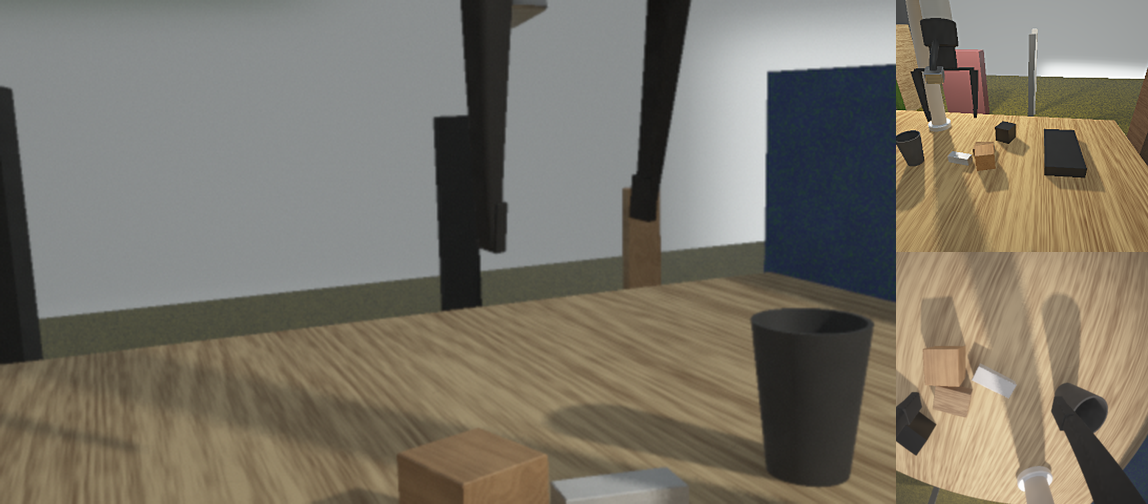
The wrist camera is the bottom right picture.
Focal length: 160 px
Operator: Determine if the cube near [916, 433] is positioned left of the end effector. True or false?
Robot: true
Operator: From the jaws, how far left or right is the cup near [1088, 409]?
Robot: 16 cm right
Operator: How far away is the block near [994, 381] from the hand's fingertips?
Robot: 14 cm
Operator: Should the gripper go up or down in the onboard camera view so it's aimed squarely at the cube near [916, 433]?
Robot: down
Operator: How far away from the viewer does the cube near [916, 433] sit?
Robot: 25 cm
